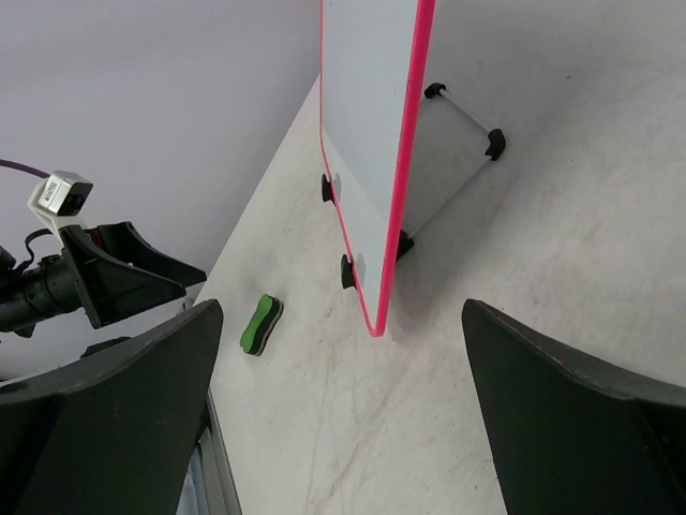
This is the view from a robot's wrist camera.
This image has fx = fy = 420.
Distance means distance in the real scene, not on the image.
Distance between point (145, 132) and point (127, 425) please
79.0 centimetres.

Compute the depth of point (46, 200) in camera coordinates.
41.0 centimetres.

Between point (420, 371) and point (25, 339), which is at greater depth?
Point (25, 339).

